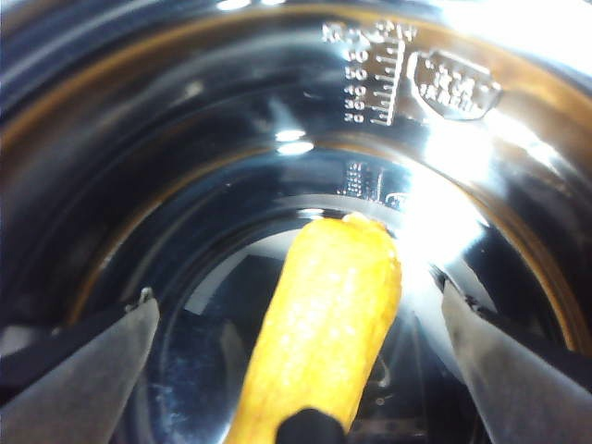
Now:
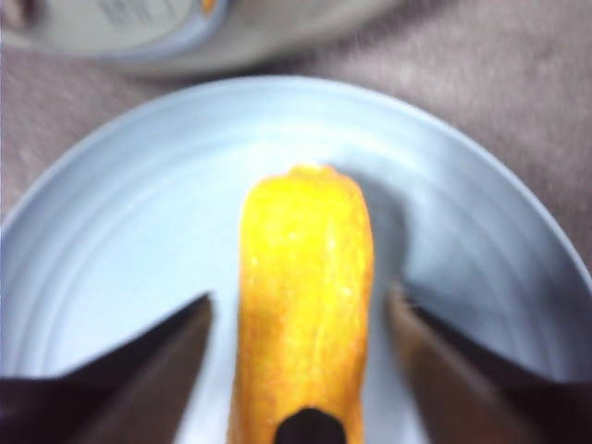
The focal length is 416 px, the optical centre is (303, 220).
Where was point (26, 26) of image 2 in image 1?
out of view
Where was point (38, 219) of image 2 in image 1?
out of view
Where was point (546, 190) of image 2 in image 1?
out of view
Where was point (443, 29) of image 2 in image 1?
out of view
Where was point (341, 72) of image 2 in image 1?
out of view
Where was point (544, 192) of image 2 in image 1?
out of view
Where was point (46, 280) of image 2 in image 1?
out of view
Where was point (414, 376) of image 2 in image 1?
on the gripper
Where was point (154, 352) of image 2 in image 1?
on the gripper
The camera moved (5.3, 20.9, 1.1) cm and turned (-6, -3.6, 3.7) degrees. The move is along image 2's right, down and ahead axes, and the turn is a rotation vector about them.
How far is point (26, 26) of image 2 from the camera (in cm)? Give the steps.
In image 1: out of view, so can't triangulate
Depth by eye ≈ 10.7 cm
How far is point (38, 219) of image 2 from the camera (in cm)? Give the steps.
In image 1: out of view, so can't triangulate
Depth by eye ≈ 14.7 cm
